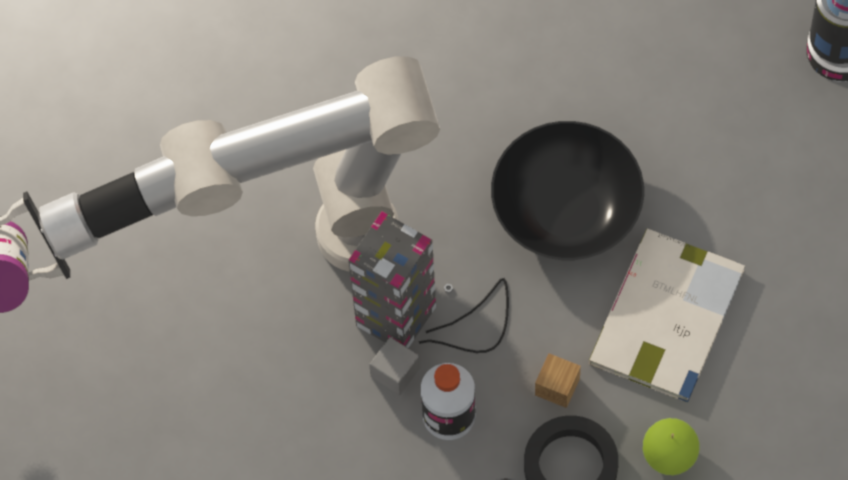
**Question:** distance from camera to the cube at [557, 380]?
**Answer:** 377 centimetres.

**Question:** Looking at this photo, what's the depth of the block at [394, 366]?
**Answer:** About 378 centimetres.

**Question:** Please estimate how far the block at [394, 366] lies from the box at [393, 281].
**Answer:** About 16 centimetres apart.

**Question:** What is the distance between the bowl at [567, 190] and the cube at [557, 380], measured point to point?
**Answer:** Estimated: 27 centimetres.

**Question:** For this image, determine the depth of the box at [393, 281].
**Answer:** It's 365 centimetres away.

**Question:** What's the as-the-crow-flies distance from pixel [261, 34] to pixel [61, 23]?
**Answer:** The distance is about 25 centimetres.

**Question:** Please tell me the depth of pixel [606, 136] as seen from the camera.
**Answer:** Estimated at 388 centimetres.

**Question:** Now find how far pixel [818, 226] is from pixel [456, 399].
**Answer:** Somewhere around 52 centimetres.

